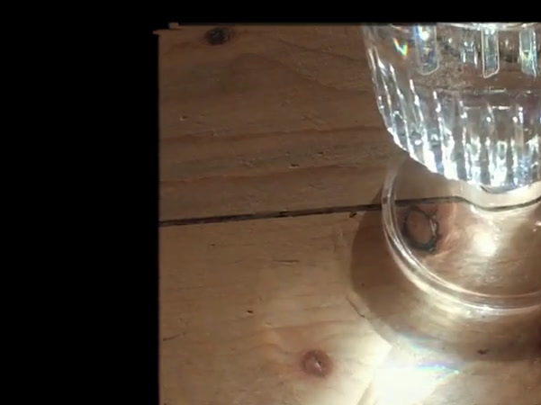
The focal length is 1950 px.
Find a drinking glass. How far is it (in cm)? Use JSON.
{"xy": [502, 155], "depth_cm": 55.5}
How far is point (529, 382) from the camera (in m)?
0.60
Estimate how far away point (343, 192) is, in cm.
63.0
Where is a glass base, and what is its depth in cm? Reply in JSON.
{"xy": [504, 234], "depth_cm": 62.2}
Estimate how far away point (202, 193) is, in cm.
62.8
